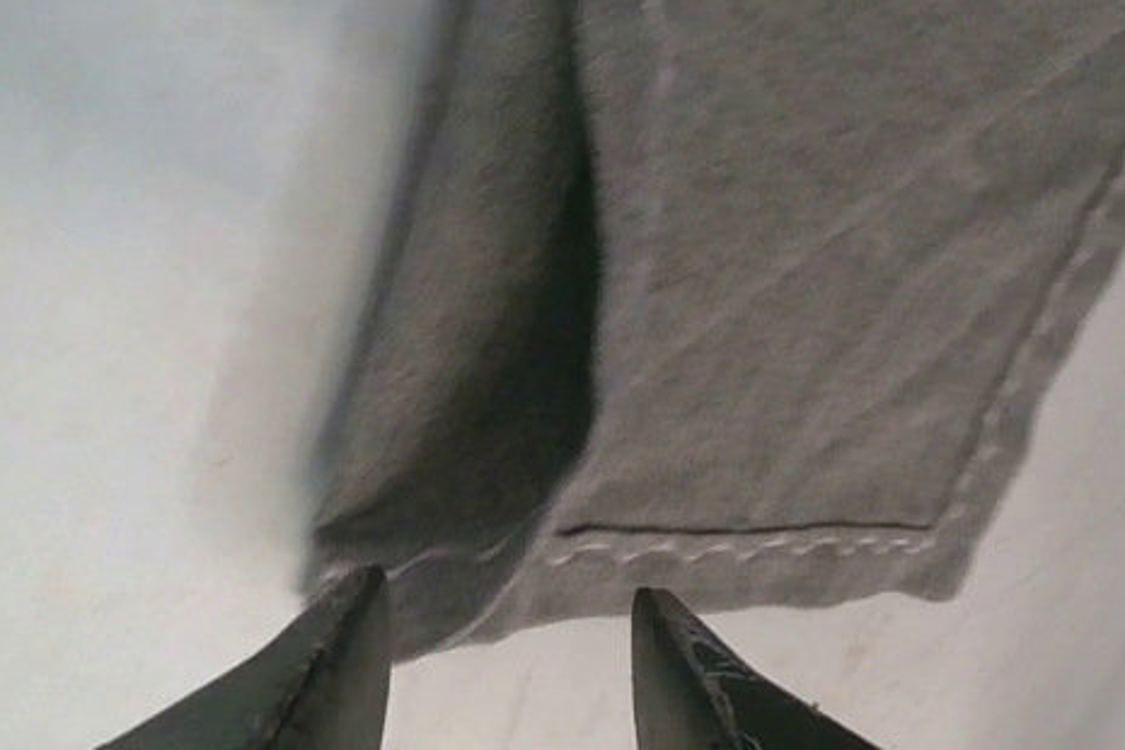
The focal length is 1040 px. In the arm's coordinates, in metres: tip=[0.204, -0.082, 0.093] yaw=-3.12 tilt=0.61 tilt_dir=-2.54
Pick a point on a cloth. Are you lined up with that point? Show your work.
Cloth: pixel (816, 117)
Spot straight below the gripper: (295, 374)
Gap right in the picture ≈ 0.125 m
Gap up in the picture ≈ 0.039 m
Picture right, in the arm's axes = (cos(yaw), sin(yaw)) = (cos(-3.12), sin(-3.12)) = (-1.000, -0.022)
Picture up, in the arm's axes = (-sin(yaw), cos(yaw)) = (0.022, -1.000)
Move = gap right × picture right + gap up × picture up = 0.125 × (-1.000, -0.022) + 0.039 × (0.022, -1.000) = (-0.124, -0.042) m
Target = tip + move = (0.204, -0.082) + (-0.124, -0.042) = (0.080, -0.124) m
Length of the move = √((-0.124)² + (-0.042)²) = 0.131 m
Lined up (within 0.02 m)? 0.131 ≥ 0.02, so no
